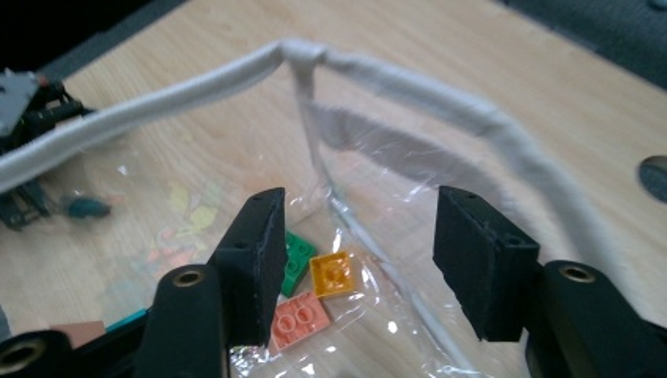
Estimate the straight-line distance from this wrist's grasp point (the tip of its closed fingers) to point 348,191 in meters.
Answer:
0.21

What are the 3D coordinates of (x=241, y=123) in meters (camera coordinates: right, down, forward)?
(-0.098, -0.071, 0.368)

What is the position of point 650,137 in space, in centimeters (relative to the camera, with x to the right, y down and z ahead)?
(29.4, -4.8, 31.5)

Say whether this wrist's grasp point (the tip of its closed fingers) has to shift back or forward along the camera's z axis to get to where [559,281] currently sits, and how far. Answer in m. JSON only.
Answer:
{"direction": "back", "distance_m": 0.047}

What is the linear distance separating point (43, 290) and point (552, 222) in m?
0.46

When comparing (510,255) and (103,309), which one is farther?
(103,309)

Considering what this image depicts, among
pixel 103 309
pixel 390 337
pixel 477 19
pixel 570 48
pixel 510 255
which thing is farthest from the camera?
pixel 477 19

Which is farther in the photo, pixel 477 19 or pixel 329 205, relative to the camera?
pixel 477 19

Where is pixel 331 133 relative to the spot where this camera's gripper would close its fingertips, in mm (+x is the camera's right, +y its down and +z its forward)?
(-10, -33, 47)

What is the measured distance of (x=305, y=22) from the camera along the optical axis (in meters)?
0.42

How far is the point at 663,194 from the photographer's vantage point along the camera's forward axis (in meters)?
0.30

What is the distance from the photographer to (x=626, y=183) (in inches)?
11.80

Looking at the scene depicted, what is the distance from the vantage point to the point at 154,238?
12.75 inches

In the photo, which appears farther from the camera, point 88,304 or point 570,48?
point 570,48

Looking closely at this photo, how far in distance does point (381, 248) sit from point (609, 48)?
134.1cm

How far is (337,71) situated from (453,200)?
0.06m

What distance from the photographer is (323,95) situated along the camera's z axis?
373mm

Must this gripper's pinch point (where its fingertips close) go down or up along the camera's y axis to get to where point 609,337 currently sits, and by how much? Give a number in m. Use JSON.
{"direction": "down", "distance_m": 0.016}

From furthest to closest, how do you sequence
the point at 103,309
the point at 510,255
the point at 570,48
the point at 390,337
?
the point at 570,48, the point at 103,309, the point at 390,337, the point at 510,255

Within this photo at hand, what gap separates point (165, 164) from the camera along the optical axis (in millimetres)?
357

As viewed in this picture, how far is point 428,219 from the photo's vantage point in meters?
0.30

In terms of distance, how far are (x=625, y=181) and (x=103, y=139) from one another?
385 millimetres

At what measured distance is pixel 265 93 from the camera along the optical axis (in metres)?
0.38

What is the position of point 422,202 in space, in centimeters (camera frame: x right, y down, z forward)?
(8.2, 1.2, 31.2)

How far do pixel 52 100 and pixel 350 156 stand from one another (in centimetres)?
30.0

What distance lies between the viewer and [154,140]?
0.37m

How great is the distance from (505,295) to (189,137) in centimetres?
36.0
